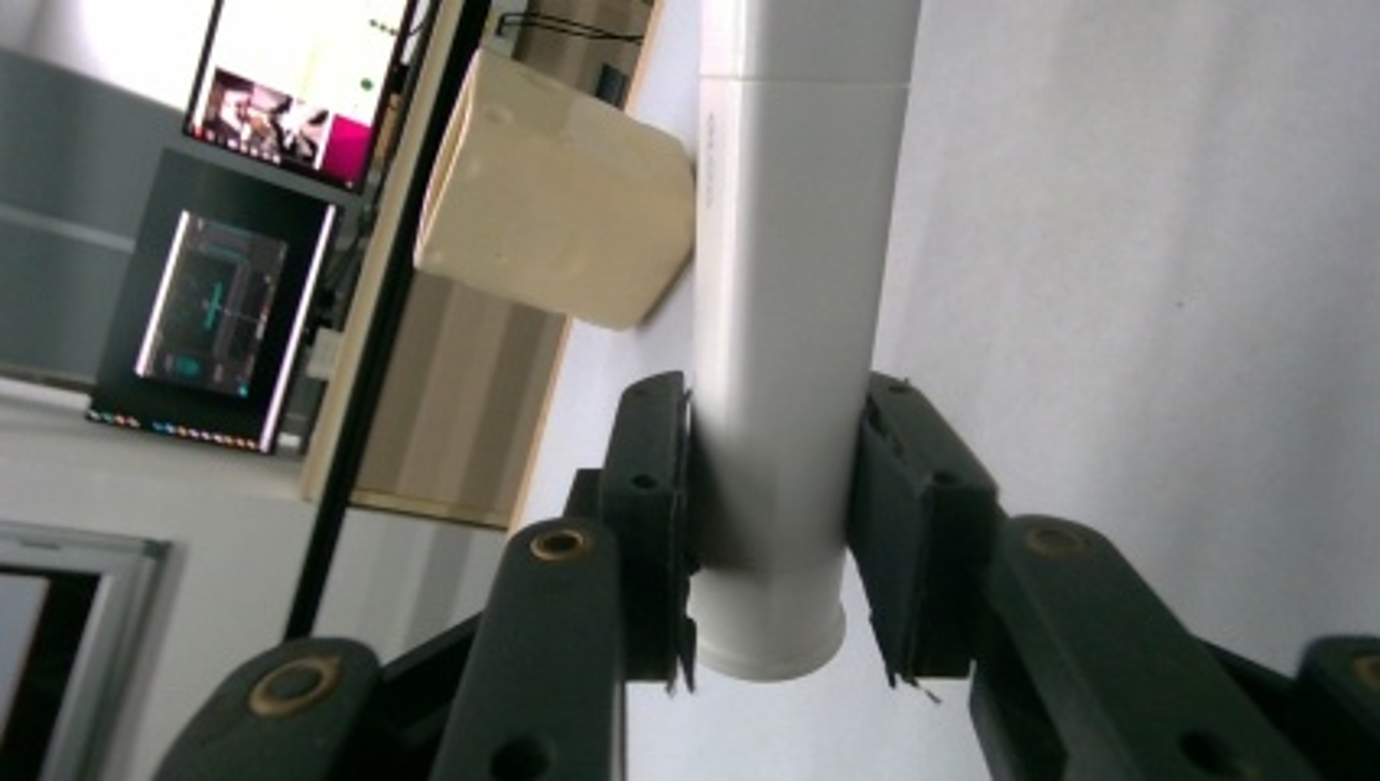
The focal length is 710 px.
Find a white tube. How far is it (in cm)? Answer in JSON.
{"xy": [808, 56], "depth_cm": 7.3}
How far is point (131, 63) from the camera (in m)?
1.552
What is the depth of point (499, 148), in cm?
26.8
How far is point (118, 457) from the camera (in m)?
1.325
